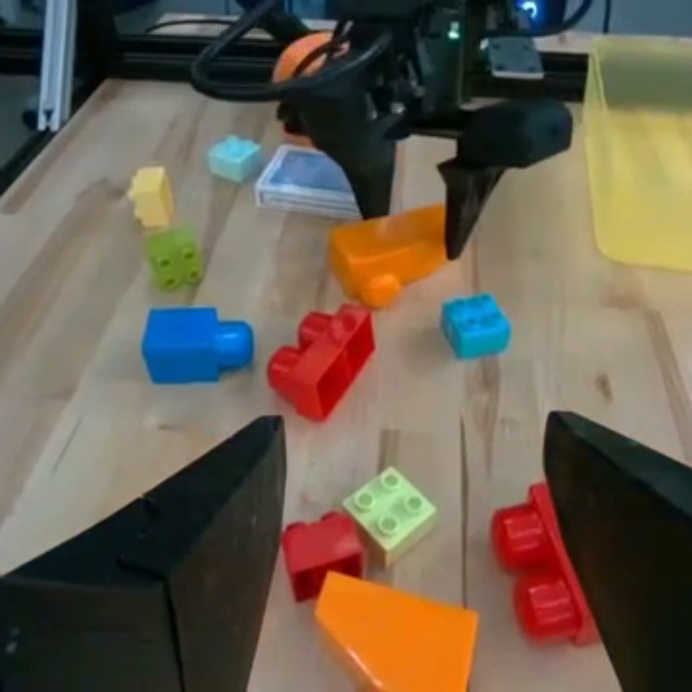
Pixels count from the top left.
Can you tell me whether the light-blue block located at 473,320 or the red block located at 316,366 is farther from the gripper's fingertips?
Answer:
light-blue block
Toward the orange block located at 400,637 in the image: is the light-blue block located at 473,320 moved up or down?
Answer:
down
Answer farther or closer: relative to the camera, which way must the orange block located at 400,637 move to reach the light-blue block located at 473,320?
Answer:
farther
